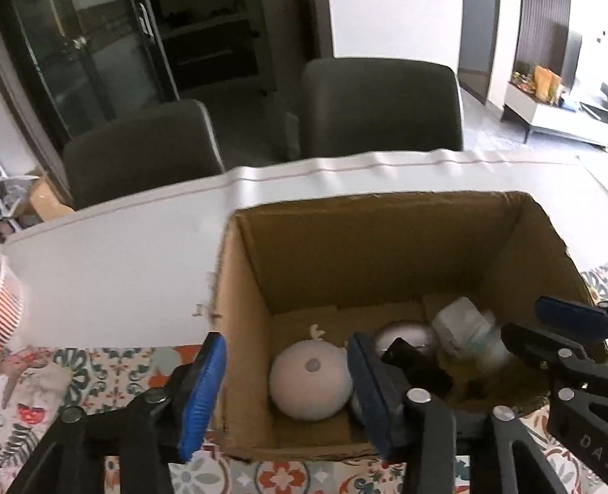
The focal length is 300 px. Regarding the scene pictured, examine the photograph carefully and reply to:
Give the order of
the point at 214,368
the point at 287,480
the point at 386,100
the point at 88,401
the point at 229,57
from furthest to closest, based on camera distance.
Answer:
the point at 229,57 → the point at 386,100 → the point at 88,401 → the point at 287,480 → the point at 214,368

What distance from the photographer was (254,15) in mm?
1075

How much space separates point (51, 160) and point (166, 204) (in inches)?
55.74

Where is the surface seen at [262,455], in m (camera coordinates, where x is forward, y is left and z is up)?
(0.104, 0.016, -0.088)

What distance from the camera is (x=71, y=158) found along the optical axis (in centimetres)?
48.0

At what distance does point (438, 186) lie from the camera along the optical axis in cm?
42.9

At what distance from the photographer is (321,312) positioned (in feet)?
0.975

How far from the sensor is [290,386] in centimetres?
22.0

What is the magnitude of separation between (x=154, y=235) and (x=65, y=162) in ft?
1.141

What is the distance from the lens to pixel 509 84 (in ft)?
5.843

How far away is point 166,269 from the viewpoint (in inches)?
14.46

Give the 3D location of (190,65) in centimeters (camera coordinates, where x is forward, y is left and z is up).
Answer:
(250.8, 112.7, 188.6)

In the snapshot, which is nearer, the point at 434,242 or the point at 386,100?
the point at 434,242

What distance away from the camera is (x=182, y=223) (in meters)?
0.421

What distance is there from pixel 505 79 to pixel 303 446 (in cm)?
292.3

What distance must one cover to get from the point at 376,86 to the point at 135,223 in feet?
1.817

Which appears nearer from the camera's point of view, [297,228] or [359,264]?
[297,228]

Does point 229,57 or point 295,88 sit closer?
point 295,88

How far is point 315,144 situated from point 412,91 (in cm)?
25.7

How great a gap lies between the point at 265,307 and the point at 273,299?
1.0 cm

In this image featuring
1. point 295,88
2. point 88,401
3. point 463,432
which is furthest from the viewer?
point 295,88

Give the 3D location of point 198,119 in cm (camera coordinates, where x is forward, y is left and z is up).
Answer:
(47.5, 18.4, 22.9)

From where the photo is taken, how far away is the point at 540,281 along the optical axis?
0.181 m
